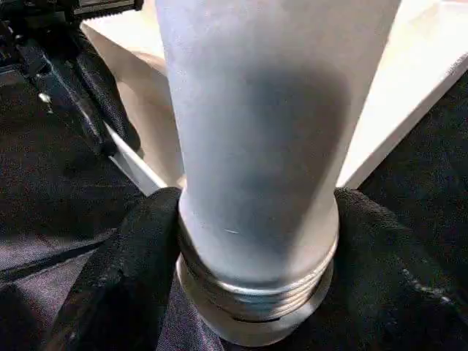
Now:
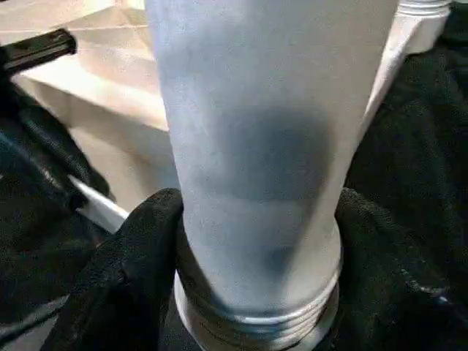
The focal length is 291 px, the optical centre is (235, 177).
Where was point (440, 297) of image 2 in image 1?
on the gripper
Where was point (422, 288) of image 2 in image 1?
on the gripper
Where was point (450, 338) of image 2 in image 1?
on the gripper
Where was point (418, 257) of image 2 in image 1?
on the gripper
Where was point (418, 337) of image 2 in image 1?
on the gripper
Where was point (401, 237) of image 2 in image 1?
on the gripper
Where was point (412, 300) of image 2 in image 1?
on the gripper
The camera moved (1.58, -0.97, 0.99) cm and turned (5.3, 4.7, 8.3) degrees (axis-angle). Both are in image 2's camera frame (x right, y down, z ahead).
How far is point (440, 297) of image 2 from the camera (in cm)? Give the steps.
In image 1: it moves with the camera, so can't triangulate
Estimated depth ≈ 5.8 cm
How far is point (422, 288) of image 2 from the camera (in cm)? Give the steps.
In image 1: it moves with the camera, so can't triangulate
Estimated depth ≈ 6.1 cm
